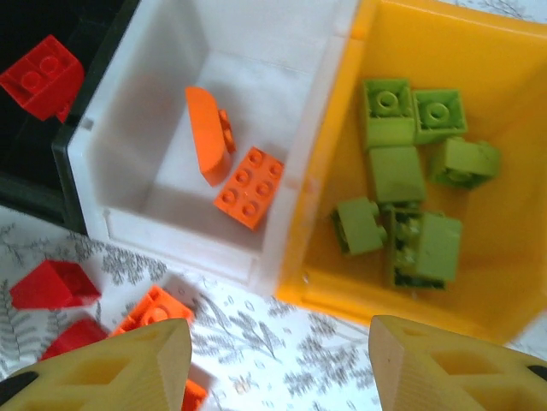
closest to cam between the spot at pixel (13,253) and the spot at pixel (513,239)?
the spot at pixel (513,239)
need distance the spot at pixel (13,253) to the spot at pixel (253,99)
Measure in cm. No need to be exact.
21 centimetres
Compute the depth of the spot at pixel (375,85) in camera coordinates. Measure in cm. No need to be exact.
23 centimetres
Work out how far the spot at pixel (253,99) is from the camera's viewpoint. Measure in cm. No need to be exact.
26 centimetres
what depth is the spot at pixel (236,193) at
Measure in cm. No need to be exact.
22 centimetres
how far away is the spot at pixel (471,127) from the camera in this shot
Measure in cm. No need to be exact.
24 centimetres
